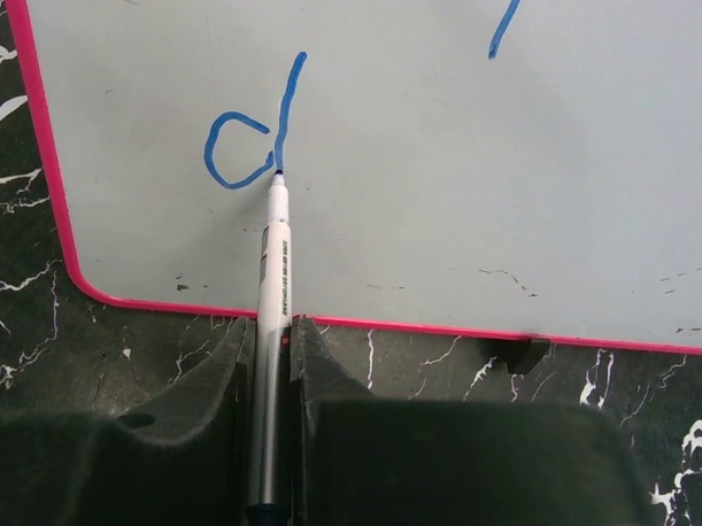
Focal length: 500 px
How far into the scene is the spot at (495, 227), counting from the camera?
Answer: ~23.0 cm.
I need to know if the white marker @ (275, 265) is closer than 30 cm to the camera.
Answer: Yes.
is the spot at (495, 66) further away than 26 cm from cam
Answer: No.
